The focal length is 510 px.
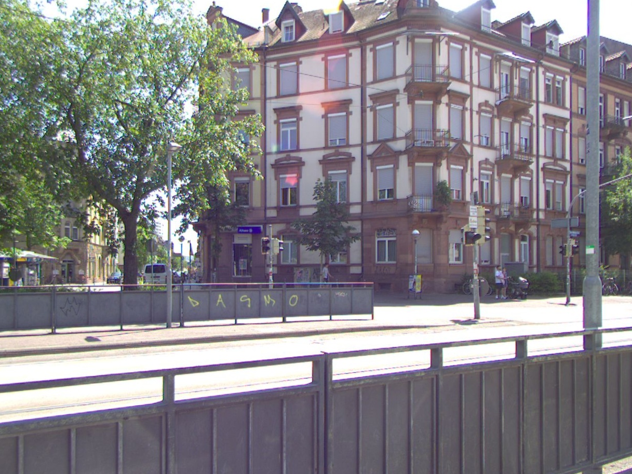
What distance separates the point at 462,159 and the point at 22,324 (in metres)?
28.3

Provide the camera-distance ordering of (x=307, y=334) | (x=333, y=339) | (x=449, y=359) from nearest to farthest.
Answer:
(x=449, y=359) → (x=333, y=339) → (x=307, y=334)

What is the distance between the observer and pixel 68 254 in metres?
62.4

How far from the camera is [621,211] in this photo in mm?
35193

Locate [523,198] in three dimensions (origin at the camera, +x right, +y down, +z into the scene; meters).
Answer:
(14.24, -2.49, 37.18)

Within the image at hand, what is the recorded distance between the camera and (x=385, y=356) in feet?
28.2

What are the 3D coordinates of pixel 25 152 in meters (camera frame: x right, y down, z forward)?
(-11.00, -3.08, 18.54)

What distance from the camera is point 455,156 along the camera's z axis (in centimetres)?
3273

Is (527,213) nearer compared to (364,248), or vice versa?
(364,248)

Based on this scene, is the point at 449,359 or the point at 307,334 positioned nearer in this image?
the point at 449,359

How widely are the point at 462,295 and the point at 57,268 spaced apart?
170ft

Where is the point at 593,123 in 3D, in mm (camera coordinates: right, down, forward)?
(1906, -752, 3804)

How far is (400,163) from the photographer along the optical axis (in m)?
31.6

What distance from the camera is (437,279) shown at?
103 feet

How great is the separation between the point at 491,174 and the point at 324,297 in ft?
79.4

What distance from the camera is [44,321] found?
1009 centimetres

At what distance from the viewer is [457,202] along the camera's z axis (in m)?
32.8

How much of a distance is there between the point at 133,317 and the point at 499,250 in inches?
1152

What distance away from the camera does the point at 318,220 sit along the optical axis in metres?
28.2

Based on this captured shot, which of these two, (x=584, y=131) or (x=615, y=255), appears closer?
(x=584, y=131)

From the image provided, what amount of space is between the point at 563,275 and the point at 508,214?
6.69 metres

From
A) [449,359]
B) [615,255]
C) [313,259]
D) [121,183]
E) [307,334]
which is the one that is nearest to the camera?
[449,359]

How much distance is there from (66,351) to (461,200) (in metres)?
28.2
